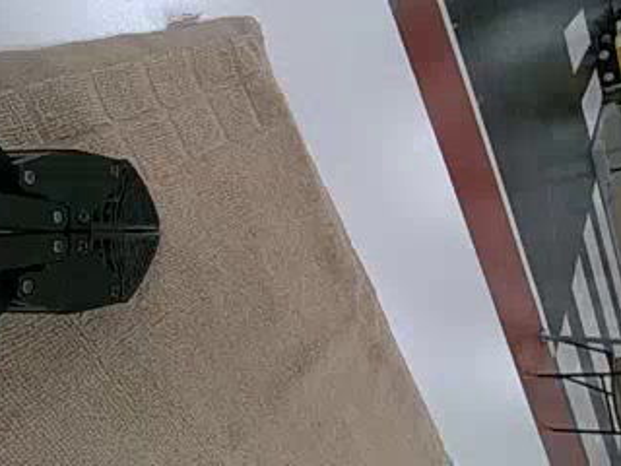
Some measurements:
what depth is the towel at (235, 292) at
23.4 cm.
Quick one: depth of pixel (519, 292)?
297.3 cm.
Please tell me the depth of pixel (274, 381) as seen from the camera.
24.6 cm.
